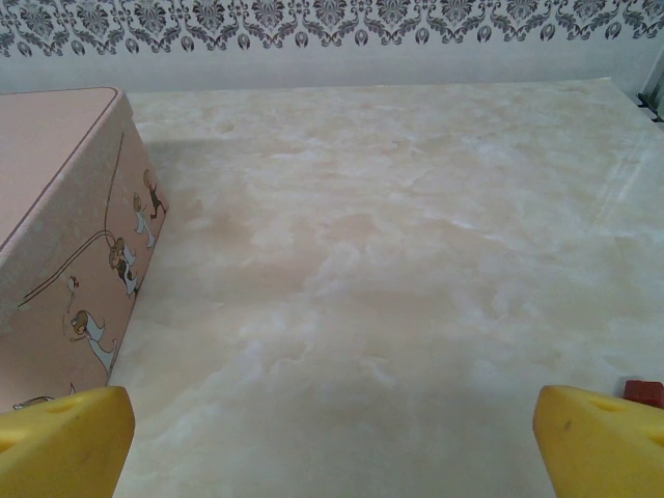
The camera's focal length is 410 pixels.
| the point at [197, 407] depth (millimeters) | 188 |
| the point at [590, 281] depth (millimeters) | 227 |
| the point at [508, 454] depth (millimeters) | 166 |
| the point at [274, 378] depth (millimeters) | 196 |
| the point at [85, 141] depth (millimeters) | 194 |
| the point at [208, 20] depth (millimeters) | 400 |
